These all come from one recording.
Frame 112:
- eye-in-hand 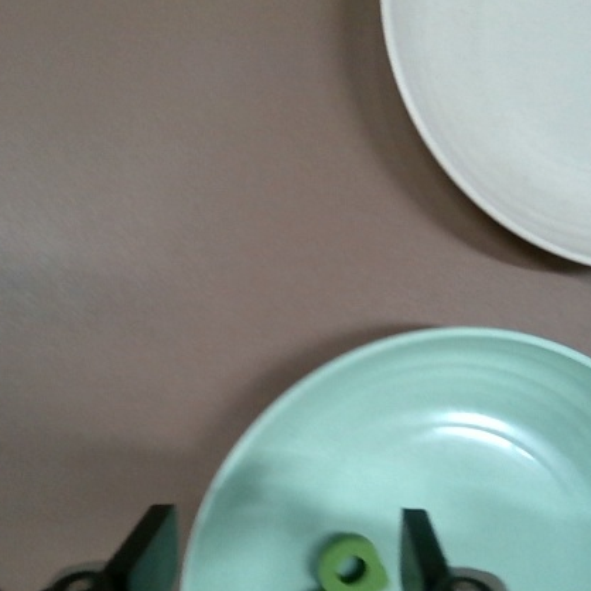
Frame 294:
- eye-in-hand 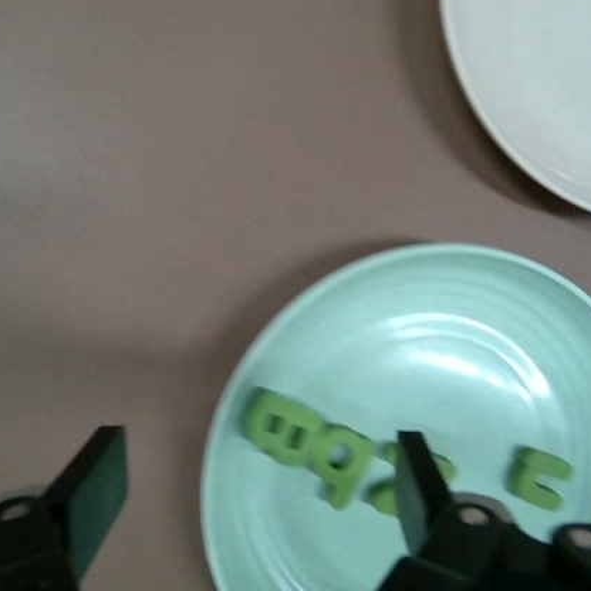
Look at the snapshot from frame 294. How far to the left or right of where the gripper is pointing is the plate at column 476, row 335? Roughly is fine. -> Laterally, the plate at column 476, row 335 lies away from the gripper tips by 0.09 m right.
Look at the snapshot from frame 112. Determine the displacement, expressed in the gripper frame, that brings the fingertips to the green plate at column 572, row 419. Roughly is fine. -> The move that takes the tool tip to the green plate at column 572, row 419, in its own frame, is 0.11 m right, 0.03 m up and 0.05 m forward.
